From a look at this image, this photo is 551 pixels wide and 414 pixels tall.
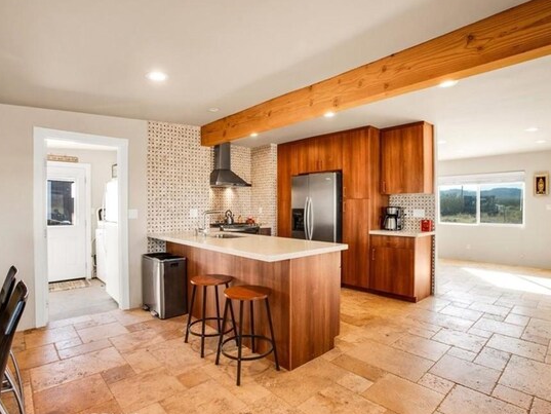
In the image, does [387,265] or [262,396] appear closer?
[262,396]

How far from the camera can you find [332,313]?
284 cm

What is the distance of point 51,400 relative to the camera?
2077 mm

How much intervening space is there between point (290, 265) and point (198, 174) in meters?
2.60

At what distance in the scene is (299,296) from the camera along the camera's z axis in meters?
2.53

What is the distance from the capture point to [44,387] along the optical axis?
7.26 ft

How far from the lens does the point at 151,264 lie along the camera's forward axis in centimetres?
376

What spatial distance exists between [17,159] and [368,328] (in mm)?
4042

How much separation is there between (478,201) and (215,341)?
6994mm

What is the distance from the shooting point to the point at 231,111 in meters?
3.71

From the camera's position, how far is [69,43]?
2064 mm

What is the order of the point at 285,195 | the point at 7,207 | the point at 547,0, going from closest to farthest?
the point at 547,0, the point at 7,207, the point at 285,195

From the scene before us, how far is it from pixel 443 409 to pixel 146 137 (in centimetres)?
404

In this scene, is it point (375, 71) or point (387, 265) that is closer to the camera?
point (375, 71)

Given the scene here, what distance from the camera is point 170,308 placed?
3.62 meters

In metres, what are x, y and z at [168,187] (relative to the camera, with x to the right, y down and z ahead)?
(-1.44, -0.26, 4.26)

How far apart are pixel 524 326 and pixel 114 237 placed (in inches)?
193

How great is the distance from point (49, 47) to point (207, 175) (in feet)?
8.69

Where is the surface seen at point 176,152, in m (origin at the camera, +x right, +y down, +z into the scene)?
(-1.35, -0.74, 4.34)

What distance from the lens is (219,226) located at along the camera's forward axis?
506 centimetres

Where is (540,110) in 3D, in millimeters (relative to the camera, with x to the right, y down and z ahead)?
(3081, -1122, 3738)

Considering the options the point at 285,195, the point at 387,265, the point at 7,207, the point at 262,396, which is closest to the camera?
the point at 262,396

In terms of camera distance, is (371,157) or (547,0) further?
(371,157)
